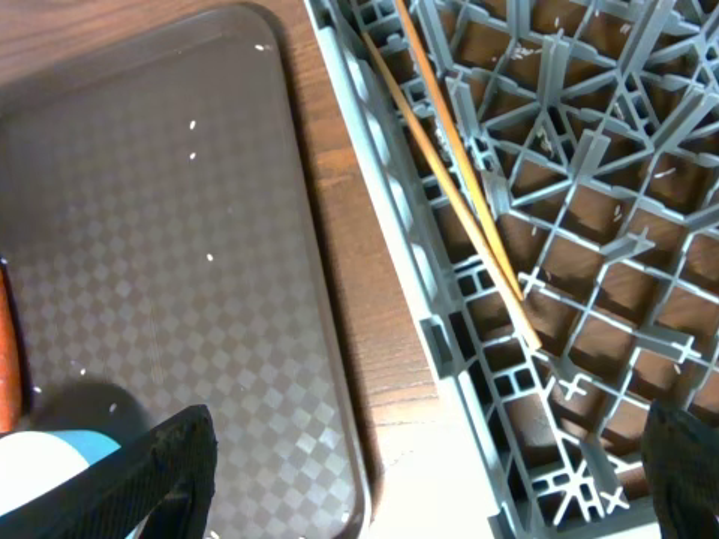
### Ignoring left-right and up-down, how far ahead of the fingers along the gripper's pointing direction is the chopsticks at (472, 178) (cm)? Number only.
23.4

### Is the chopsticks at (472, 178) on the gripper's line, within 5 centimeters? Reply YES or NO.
YES

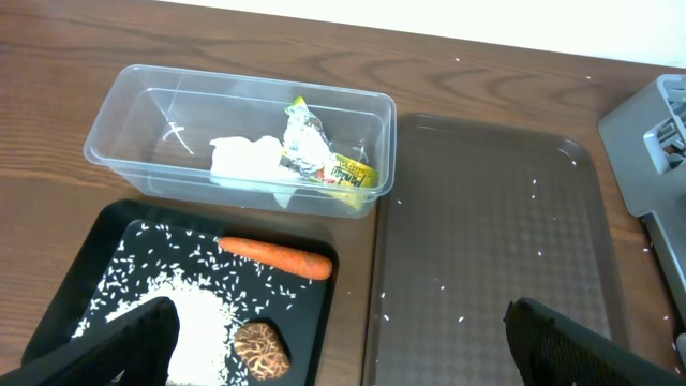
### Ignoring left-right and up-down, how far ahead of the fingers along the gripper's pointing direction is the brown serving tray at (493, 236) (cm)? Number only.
30.5

